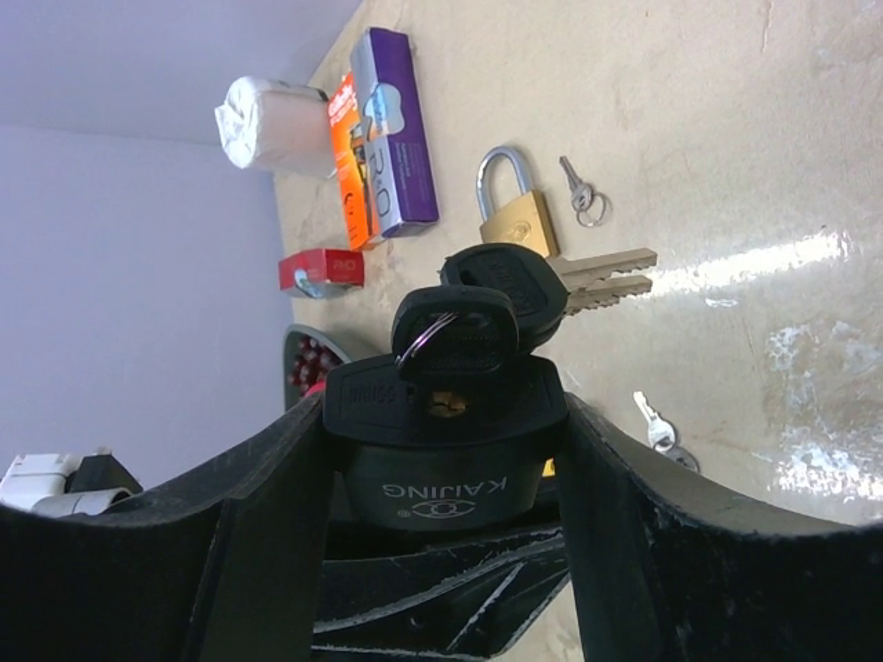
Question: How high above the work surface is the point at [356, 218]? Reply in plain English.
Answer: The point at [356, 218] is 2.3 centimeters above the work surface.

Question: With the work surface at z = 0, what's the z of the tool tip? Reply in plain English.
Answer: The fingertips are 20.7 centimeters off the work surface.

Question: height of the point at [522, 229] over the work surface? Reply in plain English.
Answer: Measured up from the work surface, the point at [522, 229] is at 1.6 centimeters.

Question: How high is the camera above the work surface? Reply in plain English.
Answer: The camera is 28.8 centimeters above the work surface.

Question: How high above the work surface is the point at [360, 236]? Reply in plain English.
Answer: The point at [360, 236] is 2.3 centimeters above the work surface.

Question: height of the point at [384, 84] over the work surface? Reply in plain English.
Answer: Measured up from the work surface, the point at [384, 84] is at 3.3 centimeters.

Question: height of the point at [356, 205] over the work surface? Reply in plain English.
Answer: Measured up from the work surface, the point at [356, 205] is at 2.3 centimeters.

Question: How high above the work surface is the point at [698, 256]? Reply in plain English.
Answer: The point at [698, 256] is 0.0 centimeters above the work surface.

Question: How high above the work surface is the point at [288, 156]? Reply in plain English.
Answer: Measured up from the work surface, the point at [288, 156] is at 6.8 centimeters.

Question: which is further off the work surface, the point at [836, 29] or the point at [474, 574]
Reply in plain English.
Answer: Of the point at [836, 29] and the point at [474, 574], the point at [474, 574] is higher.

